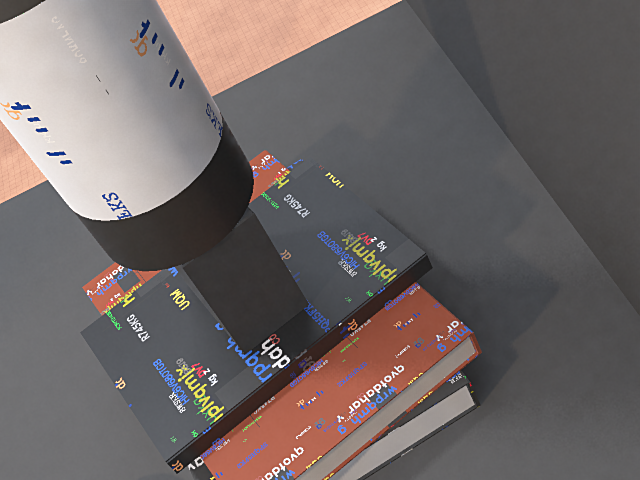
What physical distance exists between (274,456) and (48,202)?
0.369 m

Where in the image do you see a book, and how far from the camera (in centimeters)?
[203, 362], 56.5 centimeters

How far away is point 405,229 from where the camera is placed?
25.82 inches

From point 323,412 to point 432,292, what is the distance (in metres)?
0.122

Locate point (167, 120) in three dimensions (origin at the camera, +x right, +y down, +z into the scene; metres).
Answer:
(-0.068, -0.053, 0.453)

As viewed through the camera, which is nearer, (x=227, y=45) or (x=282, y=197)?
(x=282, y=197)

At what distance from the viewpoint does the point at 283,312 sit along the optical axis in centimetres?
55.6

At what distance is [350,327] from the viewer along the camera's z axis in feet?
1.823

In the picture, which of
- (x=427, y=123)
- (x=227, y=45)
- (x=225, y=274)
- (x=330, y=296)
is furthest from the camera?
(x=227, y=45)

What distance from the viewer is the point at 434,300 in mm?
554

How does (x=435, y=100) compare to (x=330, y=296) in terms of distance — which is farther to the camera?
(x=435, y=100)

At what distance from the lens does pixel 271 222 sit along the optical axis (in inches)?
24.33

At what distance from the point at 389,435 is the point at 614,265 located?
0.154 meters

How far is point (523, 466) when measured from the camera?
0.523 m

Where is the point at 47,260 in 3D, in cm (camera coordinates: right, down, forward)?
(-20.4, 1.5, 76.1)

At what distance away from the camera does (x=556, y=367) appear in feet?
1.814

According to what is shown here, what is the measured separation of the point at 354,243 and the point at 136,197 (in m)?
0.157

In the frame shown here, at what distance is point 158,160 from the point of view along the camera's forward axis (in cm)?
45.9
